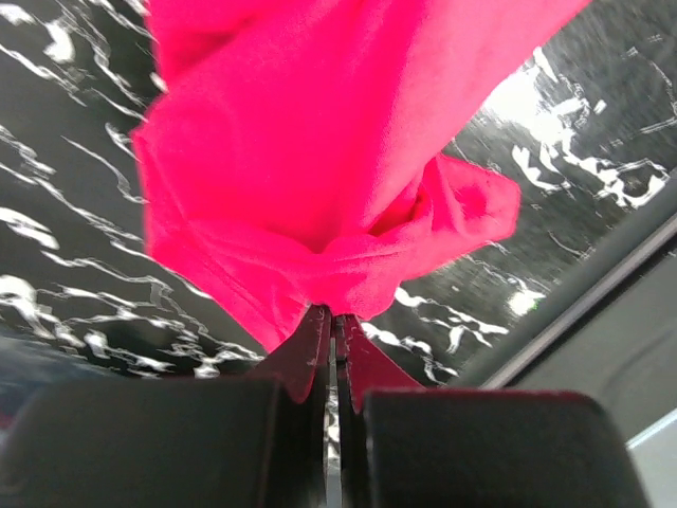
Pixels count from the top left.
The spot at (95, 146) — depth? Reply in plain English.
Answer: Roughly 22.0 cm from the viewpoint.
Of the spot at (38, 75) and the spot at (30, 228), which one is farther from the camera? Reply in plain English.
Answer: It would be the spot at (30, 228).
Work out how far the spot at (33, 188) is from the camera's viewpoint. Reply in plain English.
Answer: The camera is 23.1 cm from the spot at (33, 188).
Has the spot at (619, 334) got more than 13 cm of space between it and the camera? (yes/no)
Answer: Yes
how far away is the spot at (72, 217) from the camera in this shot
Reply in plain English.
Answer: About 23.9 cm from the camera.
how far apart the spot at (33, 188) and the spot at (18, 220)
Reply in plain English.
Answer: 2.5 cm
